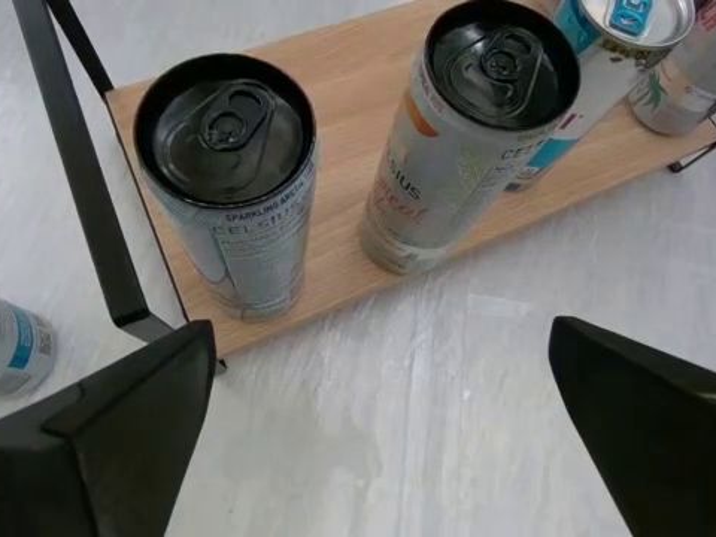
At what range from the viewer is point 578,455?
0.325m

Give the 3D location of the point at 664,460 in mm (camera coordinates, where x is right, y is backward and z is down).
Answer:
(49, -79, 31)

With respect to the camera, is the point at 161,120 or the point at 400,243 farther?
the point at 400,243

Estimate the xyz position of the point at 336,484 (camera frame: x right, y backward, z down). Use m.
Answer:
(-0.014, -0.300, 0.134)

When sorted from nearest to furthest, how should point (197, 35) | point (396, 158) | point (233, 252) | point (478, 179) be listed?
point (233, 252)
point (478, 179)
point (396, 158)
point (197, 35)

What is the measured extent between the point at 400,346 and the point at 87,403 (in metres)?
0.279

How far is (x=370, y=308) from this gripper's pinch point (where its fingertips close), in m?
0.230

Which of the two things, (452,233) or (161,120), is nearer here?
(161,120)

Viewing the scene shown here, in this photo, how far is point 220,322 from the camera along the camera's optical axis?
0.924ft

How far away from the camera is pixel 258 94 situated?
0.490 feet

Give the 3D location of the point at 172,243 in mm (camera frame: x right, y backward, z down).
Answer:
(-113, -290, -15)

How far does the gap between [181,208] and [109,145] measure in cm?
26.5

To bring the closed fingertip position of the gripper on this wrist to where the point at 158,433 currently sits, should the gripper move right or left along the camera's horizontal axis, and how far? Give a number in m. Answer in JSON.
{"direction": "left", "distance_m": 0.038}

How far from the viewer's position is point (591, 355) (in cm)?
9.7

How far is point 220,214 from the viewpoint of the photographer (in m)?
0.139

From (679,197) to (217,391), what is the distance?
39.2cm

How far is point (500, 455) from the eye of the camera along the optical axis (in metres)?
0.319

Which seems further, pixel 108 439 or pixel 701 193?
pixel 701 193

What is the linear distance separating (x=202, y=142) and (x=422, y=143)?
0.084 meters

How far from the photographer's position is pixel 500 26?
0.173 meters

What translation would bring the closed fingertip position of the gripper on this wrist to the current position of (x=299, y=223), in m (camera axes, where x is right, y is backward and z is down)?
(-0.027, -0.062, -0.035)

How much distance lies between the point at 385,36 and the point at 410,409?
267mm

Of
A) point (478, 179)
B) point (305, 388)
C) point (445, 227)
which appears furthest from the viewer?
point (305, 388)

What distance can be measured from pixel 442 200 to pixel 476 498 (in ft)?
0.670

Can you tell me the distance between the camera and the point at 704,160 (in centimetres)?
42.1

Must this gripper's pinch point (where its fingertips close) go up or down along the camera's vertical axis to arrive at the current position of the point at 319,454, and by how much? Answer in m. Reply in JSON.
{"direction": "down", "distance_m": 0.098}

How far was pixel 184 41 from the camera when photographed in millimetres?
394
